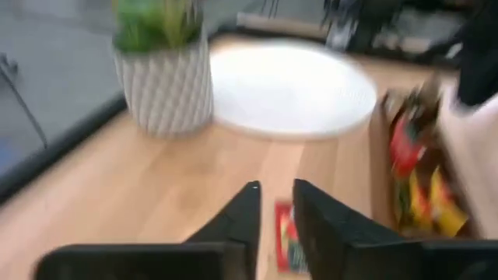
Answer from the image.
If this photo were mirrored left-to-right, would the white disc appear on the right or left of the potted green plant? Answer: Left
A vertical line sweeps across the photo from right to left. Which does it reach last, the potted green plant or the white disc? Answer: The potted green plant
If both were identical tools, which would look larger to this wrist camera, the potted green plant or the white disc? Answer: The potted green plant
